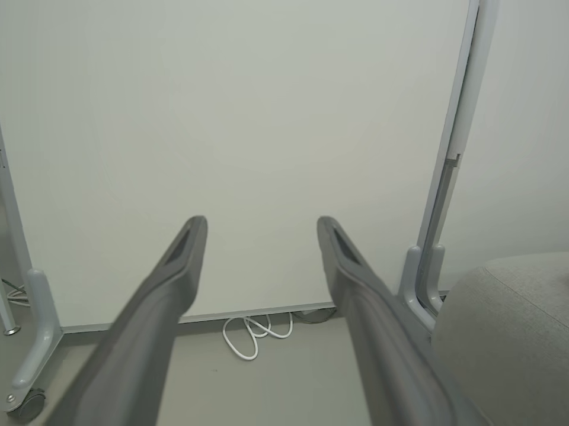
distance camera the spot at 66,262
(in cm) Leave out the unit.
62.8
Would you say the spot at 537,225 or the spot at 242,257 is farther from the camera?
spot at 537,225
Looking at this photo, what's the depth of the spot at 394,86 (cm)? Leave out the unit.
65.6
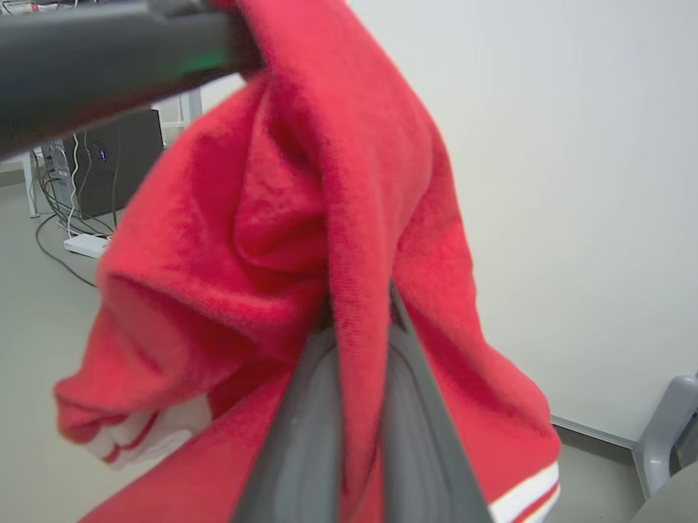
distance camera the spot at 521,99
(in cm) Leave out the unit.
49.3
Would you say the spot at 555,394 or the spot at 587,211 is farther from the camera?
spot at 555,394
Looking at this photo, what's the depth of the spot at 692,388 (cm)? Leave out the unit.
51.9
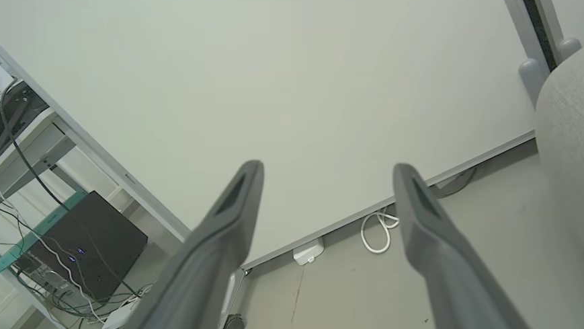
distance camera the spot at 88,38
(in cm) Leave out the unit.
75.9
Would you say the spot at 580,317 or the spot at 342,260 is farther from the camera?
spot at 342,260
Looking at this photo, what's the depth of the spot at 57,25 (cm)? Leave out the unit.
75.6
